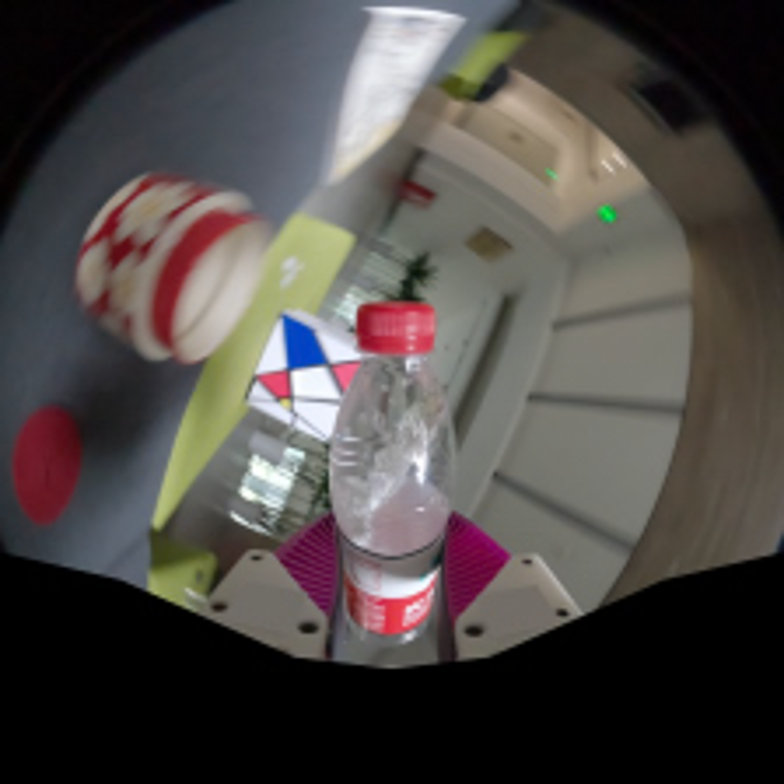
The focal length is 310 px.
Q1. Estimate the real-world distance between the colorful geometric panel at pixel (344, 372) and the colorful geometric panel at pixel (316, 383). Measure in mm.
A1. roughly 62 millimeters

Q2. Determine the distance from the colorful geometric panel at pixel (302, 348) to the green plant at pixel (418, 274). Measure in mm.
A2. roughly 5648 millimeters

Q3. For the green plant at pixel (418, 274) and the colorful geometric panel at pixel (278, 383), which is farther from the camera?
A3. the green plant

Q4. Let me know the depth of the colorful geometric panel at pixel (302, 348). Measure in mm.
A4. roughly 596 millimeters

